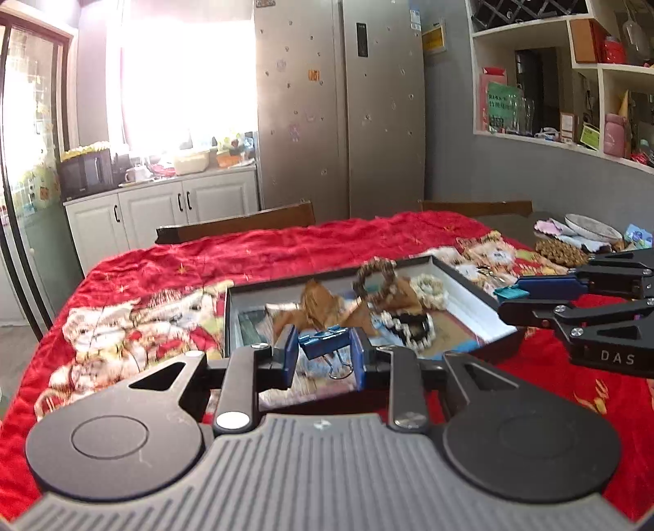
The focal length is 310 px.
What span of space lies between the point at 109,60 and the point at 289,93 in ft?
5.261

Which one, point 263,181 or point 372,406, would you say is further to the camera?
point 263,181

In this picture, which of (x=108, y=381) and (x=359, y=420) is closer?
(x=359, y=420)

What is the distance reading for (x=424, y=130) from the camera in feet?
5.051

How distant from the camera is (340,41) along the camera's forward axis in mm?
1246

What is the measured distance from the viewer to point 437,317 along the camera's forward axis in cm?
37.3

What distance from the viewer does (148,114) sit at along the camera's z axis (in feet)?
6.023

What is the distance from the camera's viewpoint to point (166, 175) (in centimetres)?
170.7

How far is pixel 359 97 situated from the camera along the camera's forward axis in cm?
139.1

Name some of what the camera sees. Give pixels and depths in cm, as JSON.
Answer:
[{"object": "red patterned cloth", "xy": [172, 294], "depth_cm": 45.2}, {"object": "blue binder clip", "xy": [325, 345], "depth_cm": 14.9}, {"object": "black tray", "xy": [482, 318], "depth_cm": 35.6}, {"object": "fridge", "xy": [339, 106], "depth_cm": 138.8}]

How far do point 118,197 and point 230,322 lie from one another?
5.760 ft

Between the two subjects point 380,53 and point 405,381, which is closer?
point 405,381

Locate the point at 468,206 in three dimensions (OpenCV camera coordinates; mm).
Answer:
(503, -185, 961)

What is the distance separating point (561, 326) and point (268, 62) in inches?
59.60

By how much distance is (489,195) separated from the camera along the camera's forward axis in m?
1.264

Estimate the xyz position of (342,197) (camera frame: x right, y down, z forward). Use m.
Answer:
(0.099, -0.322, 1.571)

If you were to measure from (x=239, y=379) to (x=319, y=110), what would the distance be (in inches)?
59.26

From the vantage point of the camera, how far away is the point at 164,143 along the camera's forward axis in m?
1.940
